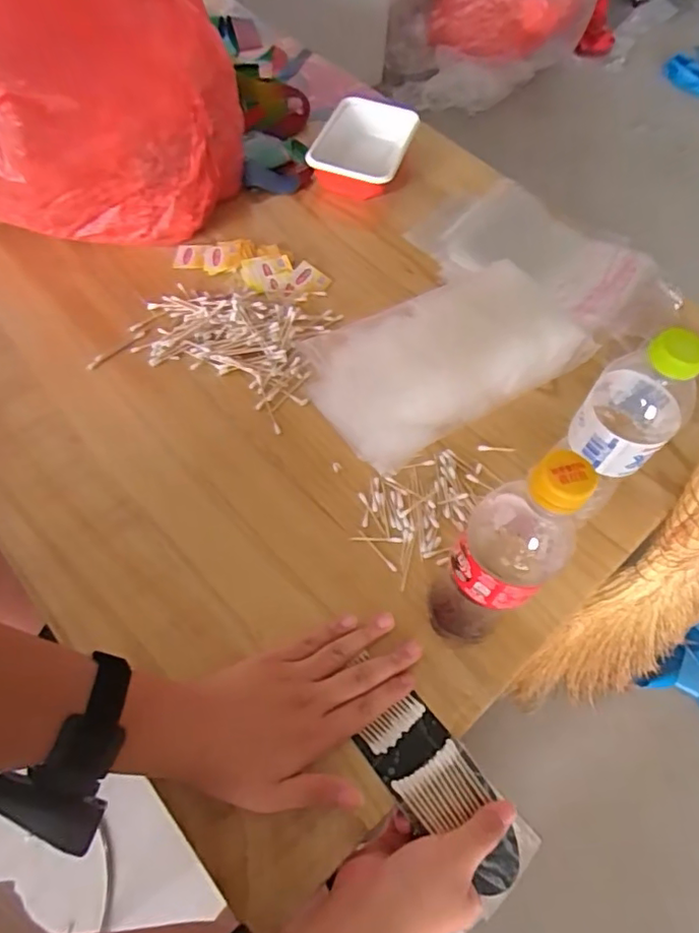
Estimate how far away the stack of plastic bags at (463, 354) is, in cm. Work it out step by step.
Edge pixels: (327, 421), (545, 294)
True size ≈ 26.2 cm
Size in pixels = √((545 - 327)² + (421 - 294)²) = 252 px
Focal length ≈ 580 px
Depth = focal length × true size / size in pixels = 580 × 26.2 / 252 = 60.3 cm
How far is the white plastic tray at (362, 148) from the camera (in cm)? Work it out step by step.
Edge pixels: (386, 101), (339, 195)
True size ≈ 14.9 cm
Size in pixels = √((386 - 339)² + (195 - 101)²) = 105 px
Depth = focal length × true size / size in pixels = 580 × 14.9 / 105 = 82.3 cm
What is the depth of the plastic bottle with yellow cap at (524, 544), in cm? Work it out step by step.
Edge pixels: (591, 466), (431, 625)
True size ≈ 15.3 cm
Size in pixels = √((591 - 431)² + (625 - 466)²) = 226 px
Depth = focal length × true size / size in pixels = 580 × 15.3 / 226 = 39.3 cm
